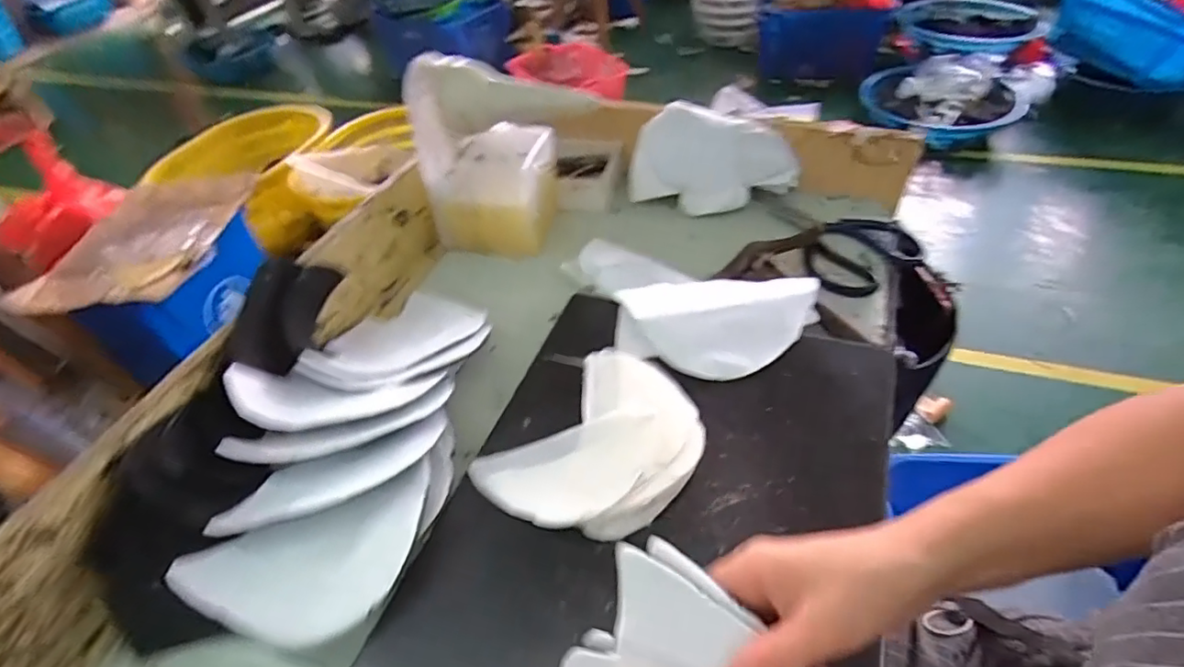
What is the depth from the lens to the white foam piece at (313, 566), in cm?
39.0
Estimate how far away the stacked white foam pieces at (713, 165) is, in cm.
69.6
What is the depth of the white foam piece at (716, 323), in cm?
53.3
